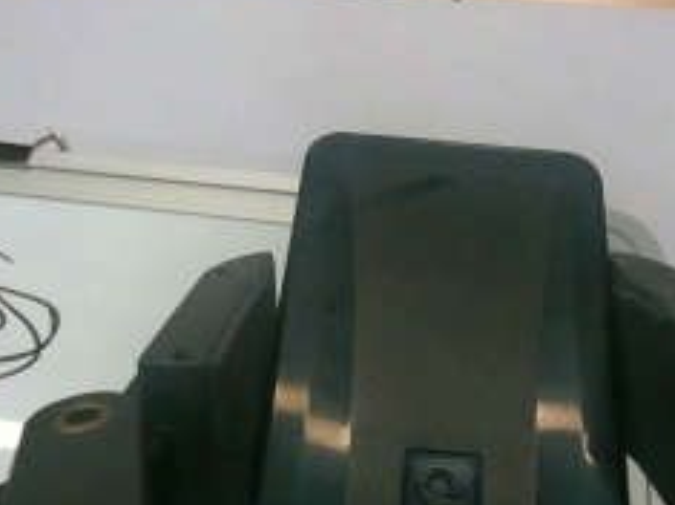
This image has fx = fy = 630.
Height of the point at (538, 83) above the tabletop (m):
0.000
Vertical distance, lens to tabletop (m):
0.153
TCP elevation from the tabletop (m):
0.052
